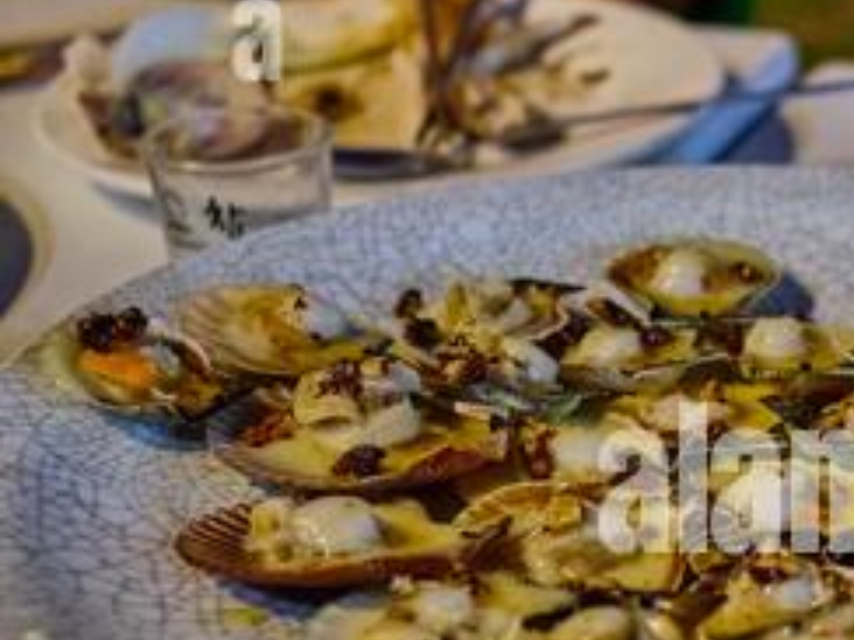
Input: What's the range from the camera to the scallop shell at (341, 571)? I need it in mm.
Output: 724
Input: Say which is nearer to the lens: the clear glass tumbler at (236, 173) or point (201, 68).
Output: clear glass tumbler at (236, 173)
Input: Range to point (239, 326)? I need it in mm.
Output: 827
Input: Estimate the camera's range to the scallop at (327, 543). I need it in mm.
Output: 733
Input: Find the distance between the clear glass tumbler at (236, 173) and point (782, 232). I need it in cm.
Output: 17.2
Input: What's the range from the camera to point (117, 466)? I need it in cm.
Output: 76.7
